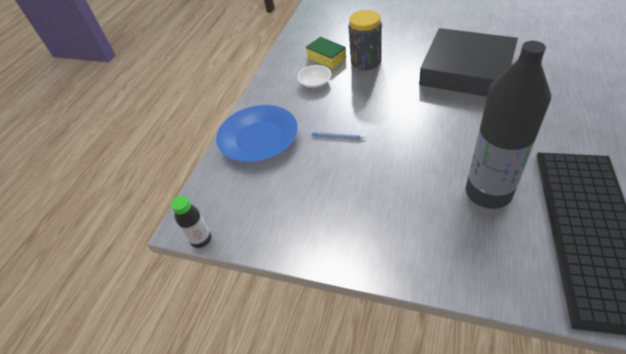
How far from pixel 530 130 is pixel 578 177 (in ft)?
0.781

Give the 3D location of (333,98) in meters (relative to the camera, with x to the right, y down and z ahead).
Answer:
(0.051, -0.194, 1.042)

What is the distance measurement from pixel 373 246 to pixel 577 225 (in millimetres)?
350

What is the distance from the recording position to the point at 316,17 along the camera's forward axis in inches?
51.73

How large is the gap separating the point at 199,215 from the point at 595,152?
2.562 feet

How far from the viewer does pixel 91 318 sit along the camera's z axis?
1596mm

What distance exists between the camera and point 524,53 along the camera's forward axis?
1.878ft

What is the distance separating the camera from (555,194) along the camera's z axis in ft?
2.485

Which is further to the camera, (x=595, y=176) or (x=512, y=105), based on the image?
(x=595, y=176)

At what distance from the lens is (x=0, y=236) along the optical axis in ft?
6.304

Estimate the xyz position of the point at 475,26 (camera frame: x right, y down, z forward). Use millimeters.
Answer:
(457, -424, 1181)

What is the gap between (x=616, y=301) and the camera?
2.040 ft

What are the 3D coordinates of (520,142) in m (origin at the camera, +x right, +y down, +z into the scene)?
(0.322, -0.053, 0.647)

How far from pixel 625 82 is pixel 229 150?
921 mm

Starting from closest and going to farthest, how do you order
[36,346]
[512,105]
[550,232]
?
1. [512,105]
2. [550,232]
3. [36,346]

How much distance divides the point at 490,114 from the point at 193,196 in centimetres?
58.9

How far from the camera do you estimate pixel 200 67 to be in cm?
264.3

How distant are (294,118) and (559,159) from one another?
557mm

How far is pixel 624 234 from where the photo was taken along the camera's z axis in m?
0.689

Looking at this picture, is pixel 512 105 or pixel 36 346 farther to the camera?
pixel 36 346

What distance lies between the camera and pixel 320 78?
1.094 meters

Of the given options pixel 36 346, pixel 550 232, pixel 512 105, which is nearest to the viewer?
pixel 512 105
